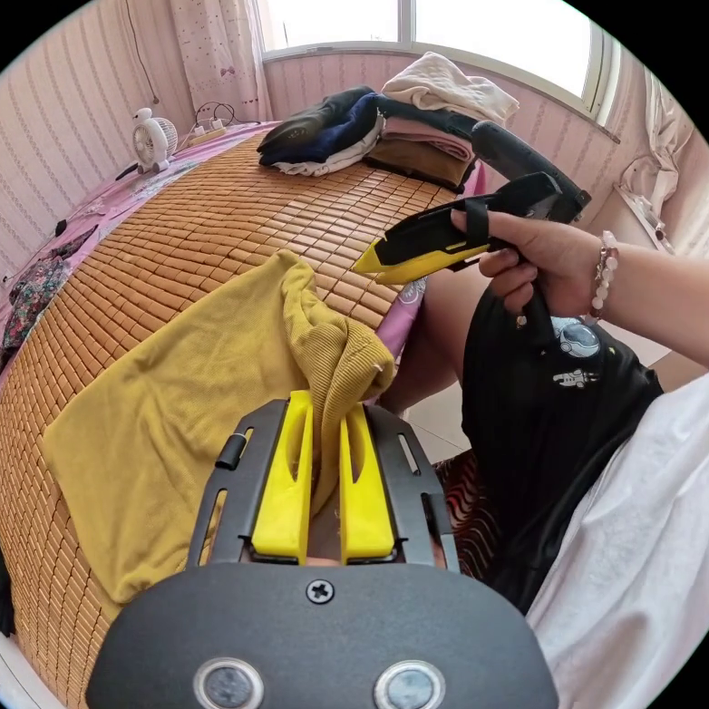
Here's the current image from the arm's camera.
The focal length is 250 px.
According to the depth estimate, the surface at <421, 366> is sixteen inches from the camera.
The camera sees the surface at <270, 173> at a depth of nineteen inches.
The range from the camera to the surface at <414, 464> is three inches.
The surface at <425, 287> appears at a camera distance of fourteen inches.
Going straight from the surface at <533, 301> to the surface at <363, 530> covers eight inches.
